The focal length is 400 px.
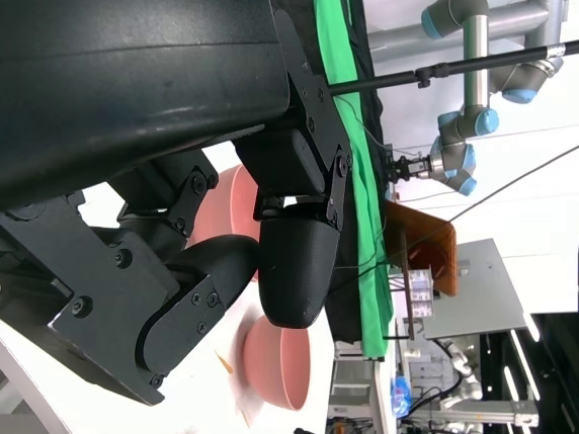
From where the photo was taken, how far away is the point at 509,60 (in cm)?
76.7

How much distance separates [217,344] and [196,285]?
1.053 feet

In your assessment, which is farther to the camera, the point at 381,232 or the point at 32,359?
the point at 381,232

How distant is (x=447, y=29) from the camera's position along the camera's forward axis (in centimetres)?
133.9

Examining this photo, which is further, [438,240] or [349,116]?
[438,240]

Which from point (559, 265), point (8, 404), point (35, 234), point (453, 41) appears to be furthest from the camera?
point (559, 265)

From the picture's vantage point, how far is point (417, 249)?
1.241 m

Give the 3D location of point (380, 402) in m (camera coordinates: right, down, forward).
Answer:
(0.296, 0.607, 1.301)

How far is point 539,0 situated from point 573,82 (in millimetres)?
516

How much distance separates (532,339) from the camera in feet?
15.249

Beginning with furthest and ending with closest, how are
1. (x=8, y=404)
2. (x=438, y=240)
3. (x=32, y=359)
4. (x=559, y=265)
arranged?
(x=559, y=265) → (x=438, y=240) → (x=8, y=404) → (x=32, y=359)

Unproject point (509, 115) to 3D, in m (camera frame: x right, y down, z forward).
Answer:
(1.067, -0.491, 1.911)

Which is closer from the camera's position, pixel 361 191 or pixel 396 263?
pixel 361 191

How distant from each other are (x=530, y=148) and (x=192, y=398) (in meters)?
2.150

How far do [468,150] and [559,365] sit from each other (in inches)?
170.81

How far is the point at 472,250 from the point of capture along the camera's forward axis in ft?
5.721

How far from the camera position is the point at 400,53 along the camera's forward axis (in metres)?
1.612

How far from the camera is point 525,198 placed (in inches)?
83.86

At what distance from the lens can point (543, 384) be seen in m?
4.396

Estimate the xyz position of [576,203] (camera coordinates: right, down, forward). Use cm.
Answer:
(153.8, -7.0, 210.1)

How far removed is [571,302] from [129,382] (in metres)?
3.001

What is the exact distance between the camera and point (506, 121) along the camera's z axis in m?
1.930

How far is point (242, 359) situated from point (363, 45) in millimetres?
1058
